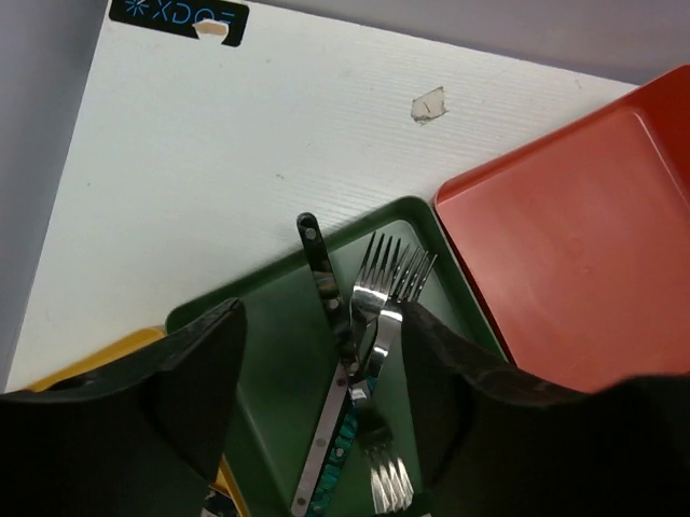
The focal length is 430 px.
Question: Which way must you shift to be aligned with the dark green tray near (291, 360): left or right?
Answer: left

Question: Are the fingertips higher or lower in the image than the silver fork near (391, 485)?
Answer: higher

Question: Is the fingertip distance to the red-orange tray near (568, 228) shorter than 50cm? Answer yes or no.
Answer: yes

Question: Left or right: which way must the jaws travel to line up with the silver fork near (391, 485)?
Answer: right

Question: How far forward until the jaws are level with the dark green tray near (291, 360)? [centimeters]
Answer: 6.1

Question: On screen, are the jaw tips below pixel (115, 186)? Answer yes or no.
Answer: yes

